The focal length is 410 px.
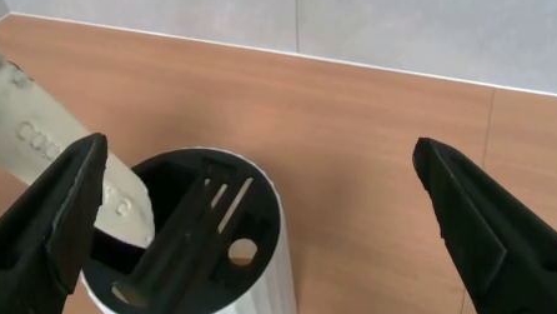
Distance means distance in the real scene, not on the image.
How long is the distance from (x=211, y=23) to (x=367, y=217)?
47.4 centimetres

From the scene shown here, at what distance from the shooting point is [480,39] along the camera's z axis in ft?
1.968

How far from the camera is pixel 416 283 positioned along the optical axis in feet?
1.534

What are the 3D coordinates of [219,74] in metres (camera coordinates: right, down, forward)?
(-0.114, -0.156, 0.769)

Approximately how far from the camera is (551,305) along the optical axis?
3.09 inches

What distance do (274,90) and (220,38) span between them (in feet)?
0.547

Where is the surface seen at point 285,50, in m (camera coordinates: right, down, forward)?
(0.010, -0.192, 0.746)

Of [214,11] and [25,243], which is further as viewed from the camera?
[214,11]

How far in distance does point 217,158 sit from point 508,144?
450 mm

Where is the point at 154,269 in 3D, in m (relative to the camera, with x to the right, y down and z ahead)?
(-0.085, 0.077, 0.268)

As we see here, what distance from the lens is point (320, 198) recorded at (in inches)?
21.82

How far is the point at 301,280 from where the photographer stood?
47.2cm

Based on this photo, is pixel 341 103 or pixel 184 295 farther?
pixel 341 103

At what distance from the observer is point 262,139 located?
0.644 metres

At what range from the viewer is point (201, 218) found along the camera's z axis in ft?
0.967

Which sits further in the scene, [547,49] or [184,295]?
[547,49]

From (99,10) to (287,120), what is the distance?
0.534 metres

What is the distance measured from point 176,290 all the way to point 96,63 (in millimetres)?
718

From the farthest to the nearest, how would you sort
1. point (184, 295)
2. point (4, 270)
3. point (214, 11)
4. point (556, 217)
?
point (214, 11) > point (556, 217) > point (184, 295) > point (4, 270)

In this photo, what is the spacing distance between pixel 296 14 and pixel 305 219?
353mm

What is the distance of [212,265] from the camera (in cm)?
27.3

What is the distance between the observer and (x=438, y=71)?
0.658 metres

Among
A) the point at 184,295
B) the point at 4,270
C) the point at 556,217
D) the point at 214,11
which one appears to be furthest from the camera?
the point at 214,11
